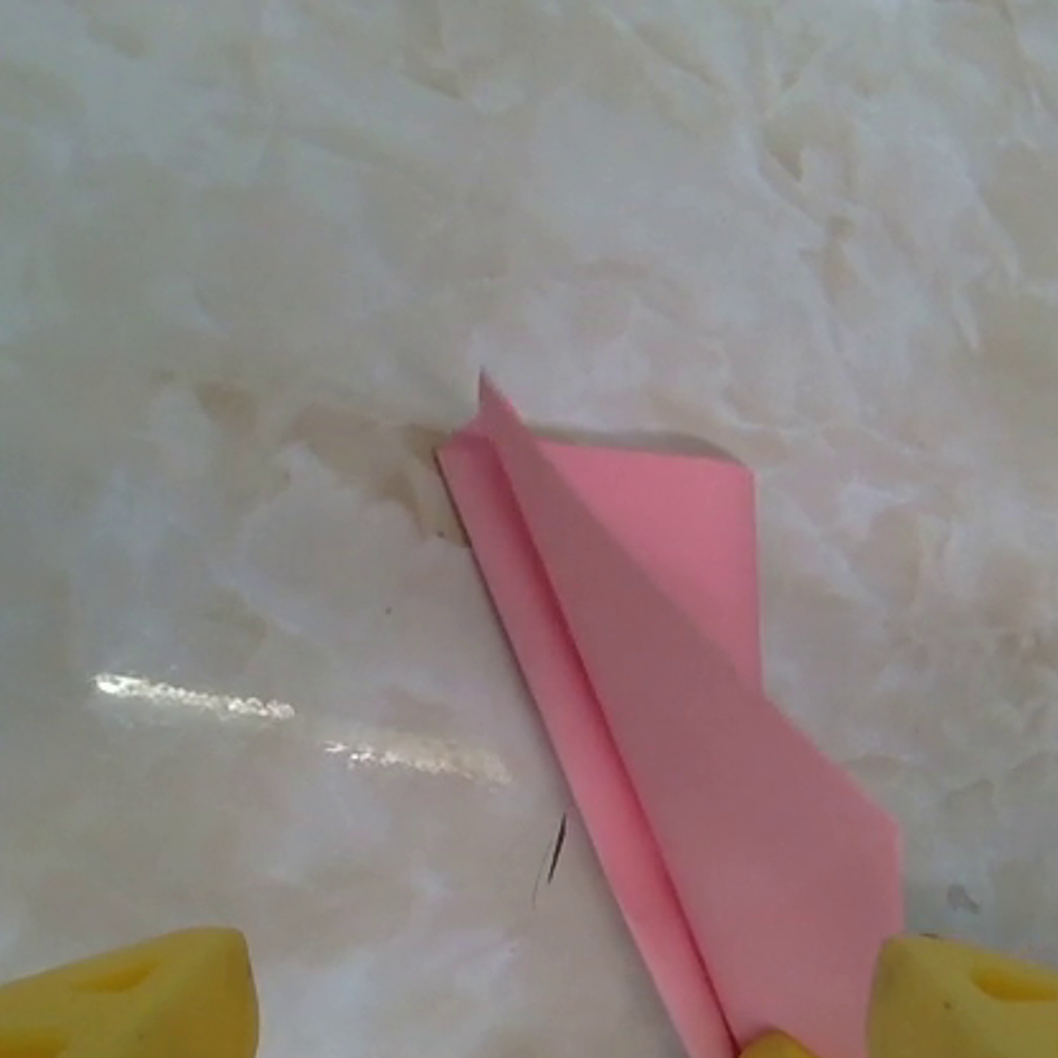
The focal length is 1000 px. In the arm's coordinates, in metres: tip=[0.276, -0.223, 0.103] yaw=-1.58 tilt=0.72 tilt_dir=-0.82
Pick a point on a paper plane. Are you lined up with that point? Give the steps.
Paper plane: at (663, 688)
Spot straight below the gripper: (276, 821)
Offset right in the picture ~ 0.068 m
Offset up in the picture ~ 0.023 m
Picture right, in the arm's axes = (cos(yaw), sin(yaw)) = (cos(-1.58), sin(-1.58)) = (-0.009, -1.000)
Picture up, in the arm's axes = (-sin(yaw), cos(yaw)) = (1.000, -0.009)
Move = offset right * picture right + offset up * picture up = 0.068 * (-0.009, -1.000) + 0.023 * (1.000, -0.009) = (0.022, -0.068) m
New position = tip + move = (0.276, -0.223) + (0.022, -0.068) = (0.298, -0.291) m
Distance to move = sqrt(0.022**2 + (-0.068)**2) = 0.071 m
Lined up (within 0.02 m)? 0.071 >= 0.02, so no
